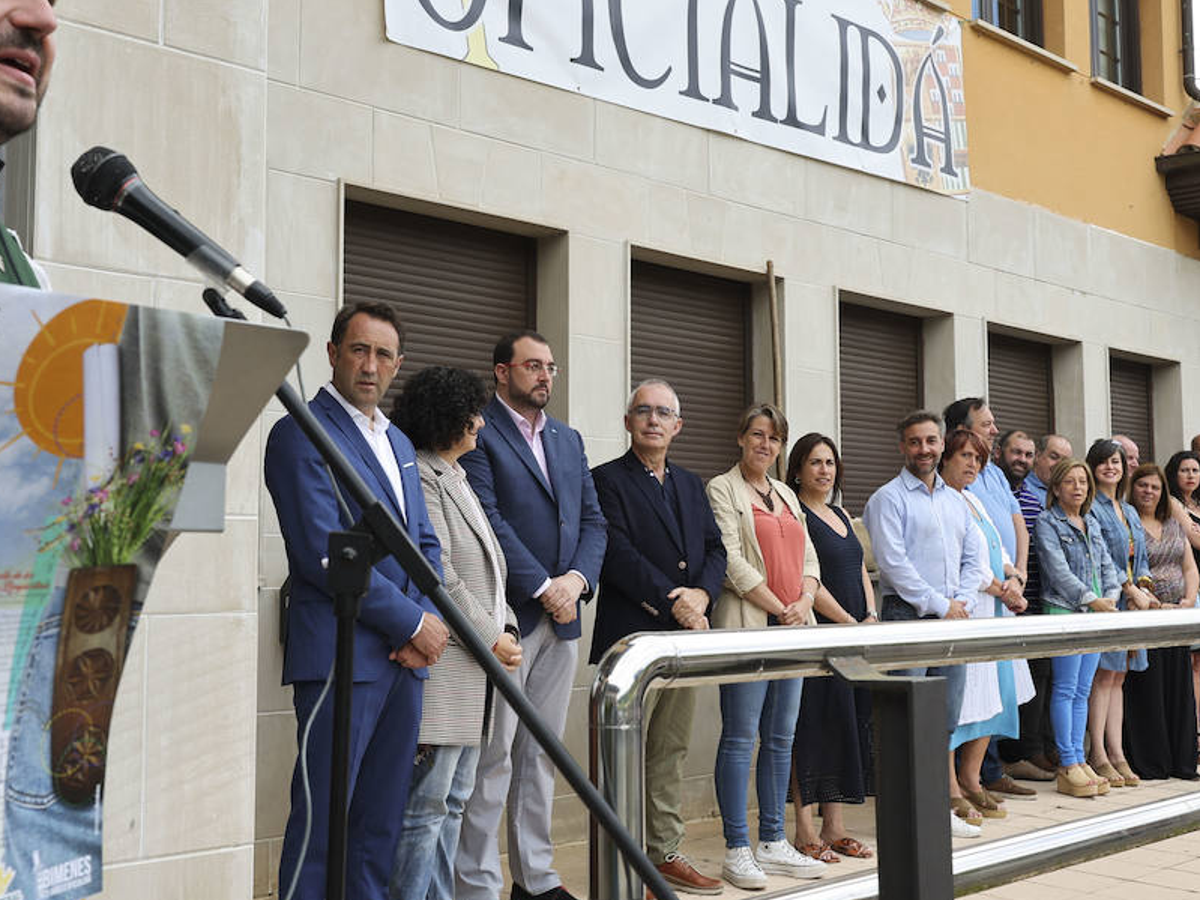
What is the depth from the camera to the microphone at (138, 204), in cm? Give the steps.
Opposite edges: (70, 175), (285, 306)
True span parallel to the image plane ≈ 32.6 cm
Span in the image = √((285 − 70)² + (306 − 175)²) = 252 px
Focal length ≈ 1500 px
Depth = focal length × true span ÷ span in the image = 1500 × 32.6 ÷ 252 = 194.0 cm
